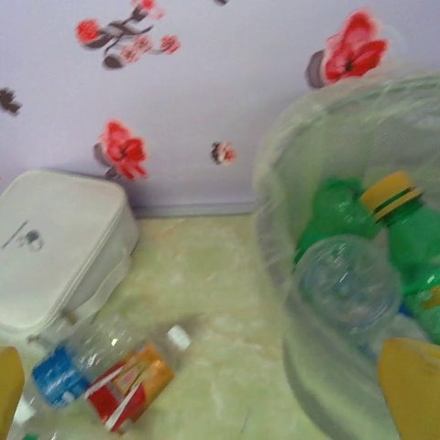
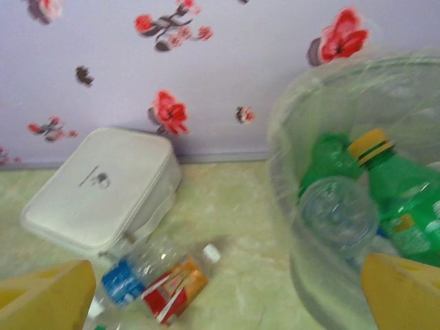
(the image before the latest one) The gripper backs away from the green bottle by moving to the left.
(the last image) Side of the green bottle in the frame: right.
